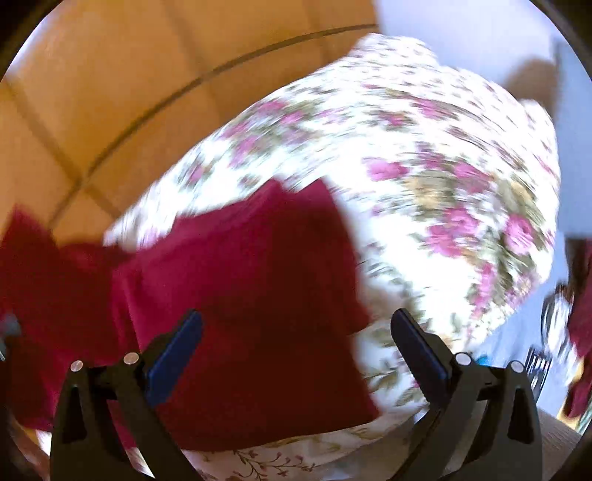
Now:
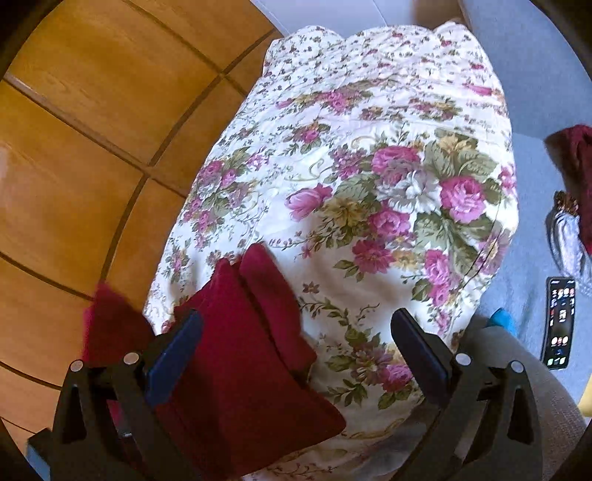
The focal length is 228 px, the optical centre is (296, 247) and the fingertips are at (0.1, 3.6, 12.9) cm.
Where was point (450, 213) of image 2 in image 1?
[506, 240]
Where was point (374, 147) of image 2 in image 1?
[456, 158]
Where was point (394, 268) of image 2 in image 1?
[460, 261]
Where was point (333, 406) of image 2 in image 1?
[365, 388]
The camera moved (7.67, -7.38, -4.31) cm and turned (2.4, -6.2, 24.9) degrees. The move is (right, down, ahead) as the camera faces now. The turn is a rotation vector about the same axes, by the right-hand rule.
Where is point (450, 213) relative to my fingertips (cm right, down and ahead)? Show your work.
Same point in image 1: (506, 240)
Lens distortion: too large to triangulate
Depth by eye ~ 19.9 cm
Right of the camera ~ 16.4 cm
Down from the camera ~ -3.6 cm
From the fingertips = (right, down, depth) - fingertips = (16.4, -3.6, 19.9) - (0.1, 3.6, 12.9) = (16.3, -7.2, 7.0) cm
Between the fingers? no
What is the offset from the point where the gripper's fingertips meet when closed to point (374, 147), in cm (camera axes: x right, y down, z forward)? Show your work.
Same point in image 1: (456, 158)
Lens distortion: too large to triangulate
Depth by eye ~ 27.2 cm
Right of the camera ~ 10.5 cm
Down from the camera ~ -13.4 cm
From the fingertips = (right, down, depth) - fingertips = (10.5, -13.4, 27.2) - (0.1, 3.6, 12.9) = (10.4, -17.0, 14.3) cm
Between the fingers? no
